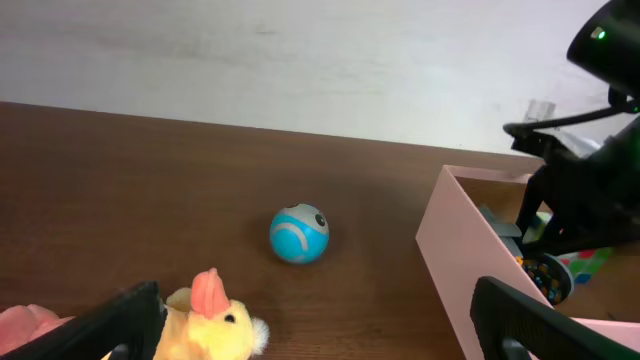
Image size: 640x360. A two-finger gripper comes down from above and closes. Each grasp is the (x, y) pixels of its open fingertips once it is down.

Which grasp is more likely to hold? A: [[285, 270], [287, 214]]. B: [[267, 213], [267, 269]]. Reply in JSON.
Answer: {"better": "A", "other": "slips"}

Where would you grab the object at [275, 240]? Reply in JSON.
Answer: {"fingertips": [[259, 250], [333, 231]]}

